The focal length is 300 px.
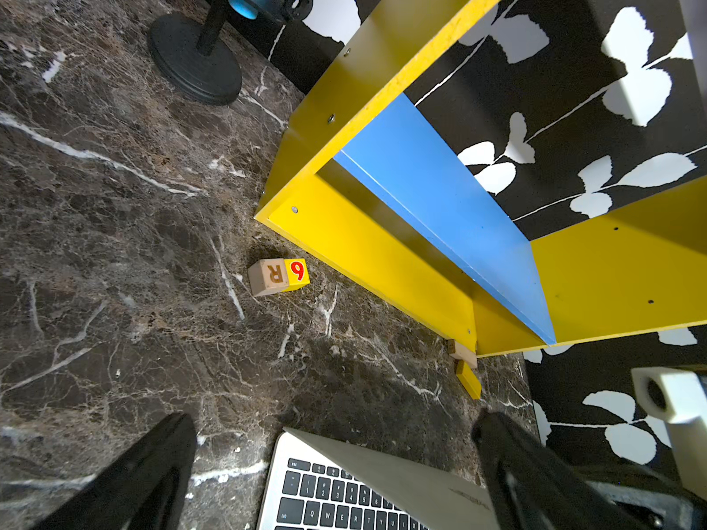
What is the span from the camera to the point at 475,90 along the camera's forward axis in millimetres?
508

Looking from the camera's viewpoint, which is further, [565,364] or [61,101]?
[565,364]

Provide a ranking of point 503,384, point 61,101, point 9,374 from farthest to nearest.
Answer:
point 503,384 > point 61,101 > point 9,374

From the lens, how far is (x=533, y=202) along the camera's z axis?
26.92 inches

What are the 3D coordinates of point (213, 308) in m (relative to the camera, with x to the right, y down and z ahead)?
(-0.135, 0.038, 0.277)

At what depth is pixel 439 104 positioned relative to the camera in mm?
530

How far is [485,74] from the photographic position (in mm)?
488

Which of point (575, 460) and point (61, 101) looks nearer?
point (61, 101)

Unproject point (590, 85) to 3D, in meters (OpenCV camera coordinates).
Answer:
(0.372, -0.266, 0.488)

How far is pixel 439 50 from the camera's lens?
0.610ft

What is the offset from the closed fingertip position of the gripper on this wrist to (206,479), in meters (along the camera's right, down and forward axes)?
(-0.111, 0.111, 0.136)

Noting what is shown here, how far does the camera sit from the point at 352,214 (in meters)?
0.46

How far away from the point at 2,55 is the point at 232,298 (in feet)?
0.85

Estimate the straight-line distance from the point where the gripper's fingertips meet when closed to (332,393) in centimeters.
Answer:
26.4

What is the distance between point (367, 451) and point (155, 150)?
14.71 inches

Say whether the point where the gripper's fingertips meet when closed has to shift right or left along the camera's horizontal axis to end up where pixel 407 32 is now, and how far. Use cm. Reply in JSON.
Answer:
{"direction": "right", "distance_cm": 4.5}

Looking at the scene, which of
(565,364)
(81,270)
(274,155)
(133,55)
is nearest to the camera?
(81,270)

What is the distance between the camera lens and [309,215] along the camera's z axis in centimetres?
39.5

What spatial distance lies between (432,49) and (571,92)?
1.491ft

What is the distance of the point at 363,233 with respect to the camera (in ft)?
1.53

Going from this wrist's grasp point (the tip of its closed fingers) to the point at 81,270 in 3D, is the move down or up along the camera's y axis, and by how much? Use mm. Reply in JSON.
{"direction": "up", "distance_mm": 44}

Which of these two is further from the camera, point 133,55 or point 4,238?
point 133,55

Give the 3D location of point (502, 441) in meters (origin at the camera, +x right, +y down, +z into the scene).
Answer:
(0.041, 0.046, 0.087)

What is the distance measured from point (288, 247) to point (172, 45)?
0.823 ft

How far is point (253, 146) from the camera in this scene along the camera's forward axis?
376 mm

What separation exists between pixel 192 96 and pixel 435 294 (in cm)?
47.0

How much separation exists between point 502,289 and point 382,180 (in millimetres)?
248
